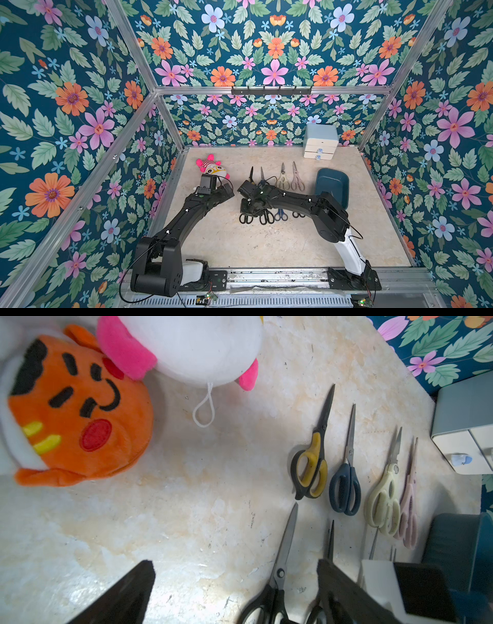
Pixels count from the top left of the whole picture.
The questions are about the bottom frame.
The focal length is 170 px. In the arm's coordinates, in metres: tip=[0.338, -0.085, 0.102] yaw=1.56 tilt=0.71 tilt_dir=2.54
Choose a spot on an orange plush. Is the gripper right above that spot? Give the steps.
Orange plush: pixel (79, 417)
Where the gripper would land: (200, 532)
Error right in the image ≈ -0.084 m
Error up in the image ≈ 0.079 m
Image right, in the arm's axes = (cos(yaw), sin(yaw)) = (cos(1.56), sin(1.56)) = (0.011, 1.000)
Image up, in the arm's axes = (-sin(yaw), cos(yaw)) = (-1.000, 0.011)
Move = error right × image right + error up × image up = -0.084 × (0.011, 1.000) + 0.079 × (-1.000, 0.011) = (-0.080, -0.083) m
Target = tip + move = (0.338, -0.085) + (-0.080, -0.083) = (0.258, -0.168) m
Distance to move = √((-0.080)² + (-0.083)²) = 0.115 m
Lined up (within 0.02 m)? 0.115 ≥ 0.02, so no
